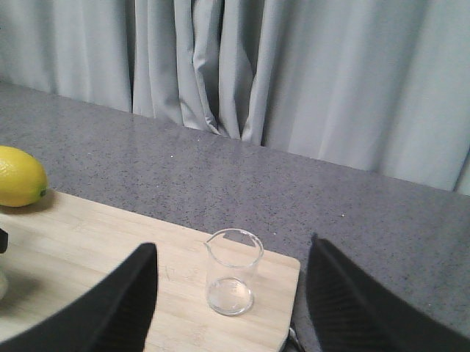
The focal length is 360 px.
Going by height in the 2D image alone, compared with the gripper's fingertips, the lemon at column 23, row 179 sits higher.
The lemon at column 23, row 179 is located 355 mm from the end effector's fingertips.
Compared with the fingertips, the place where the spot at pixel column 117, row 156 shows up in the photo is higher.
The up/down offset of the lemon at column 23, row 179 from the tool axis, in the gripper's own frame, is 76 mm down.
